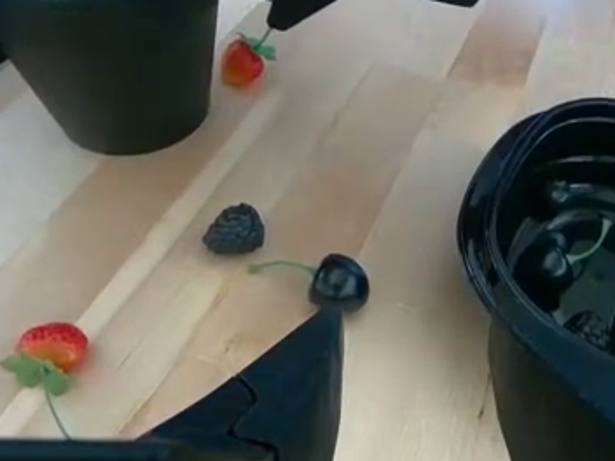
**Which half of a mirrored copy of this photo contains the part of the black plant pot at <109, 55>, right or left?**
right

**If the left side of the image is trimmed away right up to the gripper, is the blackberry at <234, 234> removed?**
yes

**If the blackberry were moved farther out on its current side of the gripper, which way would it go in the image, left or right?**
left

